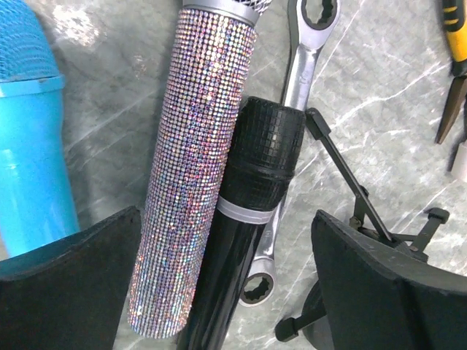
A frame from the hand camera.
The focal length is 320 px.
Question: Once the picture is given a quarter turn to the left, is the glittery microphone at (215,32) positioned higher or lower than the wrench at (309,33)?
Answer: Lower

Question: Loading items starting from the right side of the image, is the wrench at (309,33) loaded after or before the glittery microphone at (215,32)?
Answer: Before

